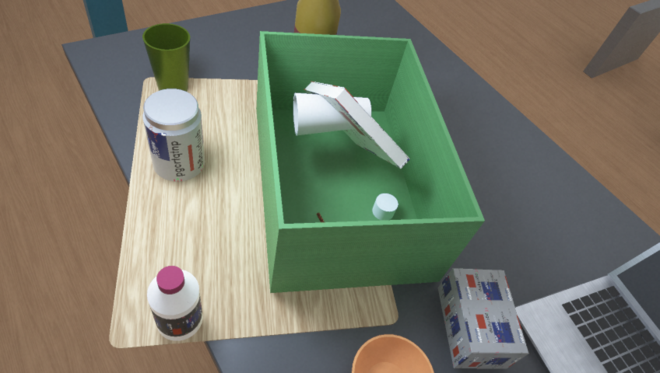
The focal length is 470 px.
Q: Which one's further back, the bottle at (175, 303) or the jar at (174, 134)? Tell me briefly.
A: The jar, I'd say.
Q: With the cup at (320, 114) as zero, what's the depth of point (62, 102), in centimeters? No need to be exact. Answer in a sentence.
A: Point (62, 102) is 136 cm farther back.
Q: Given the book at (360, 123) and point (450, 58), return the one farther from the camera. Tell me briefly.
A: Looks like point (450, 58).
Q: For point (106, 315) and point (439, 122), whose distance to the camera is larger? Answer in a sentence.
A: Point (106, 315) is the more distant one.
Q: Can you estimate how far point (297, 36) is from the book at (360, 123), in centimeters? No need to be exact. Answer in a sentence.
A: They're about 23 cm apart.
Q: What distance is point (380, 120) from the camera at, in centimeters? No need to be exact. Tell me briefly.
A: Close to 93 cm.
Q: Distance of the jar at (174, 134) relative to the cup at (320, 114), in centimeters? No need to be exact. Tell me briefly.
A: Around 21 cm, point to point.
